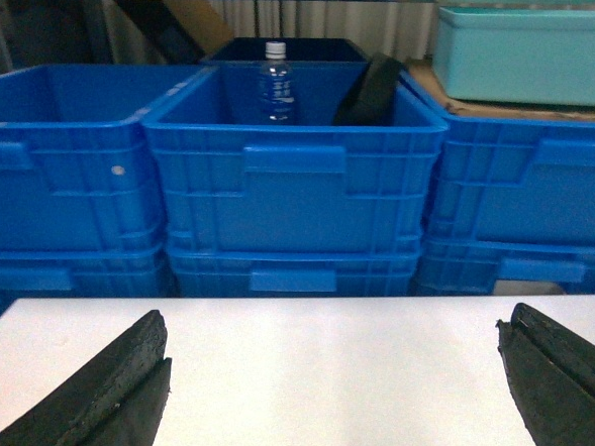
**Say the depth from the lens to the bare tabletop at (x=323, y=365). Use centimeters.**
41.1cm

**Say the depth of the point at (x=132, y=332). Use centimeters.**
8.9cm

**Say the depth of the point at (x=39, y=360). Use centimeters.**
41.5cm

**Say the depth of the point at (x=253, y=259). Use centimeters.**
48.5cm

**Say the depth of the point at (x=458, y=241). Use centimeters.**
51.3cm

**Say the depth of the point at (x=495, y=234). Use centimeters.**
51.3cm

